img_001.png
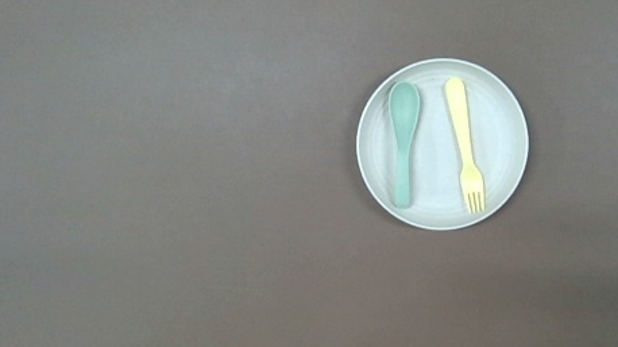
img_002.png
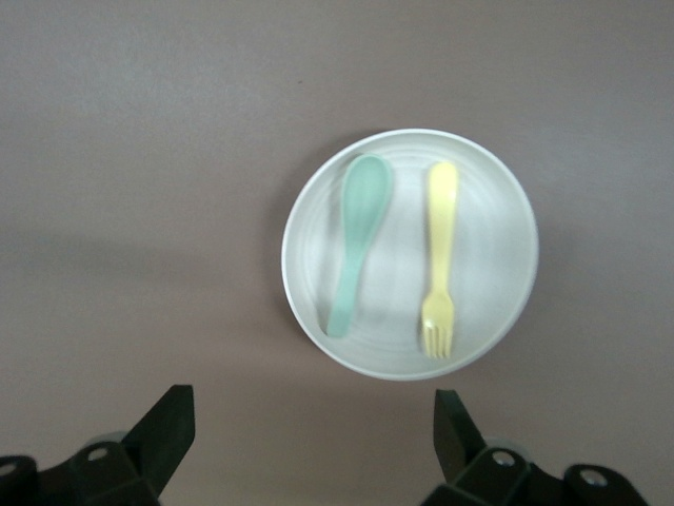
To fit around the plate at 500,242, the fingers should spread 20.4 cm.
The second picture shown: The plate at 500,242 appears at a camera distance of 33.8 cm.
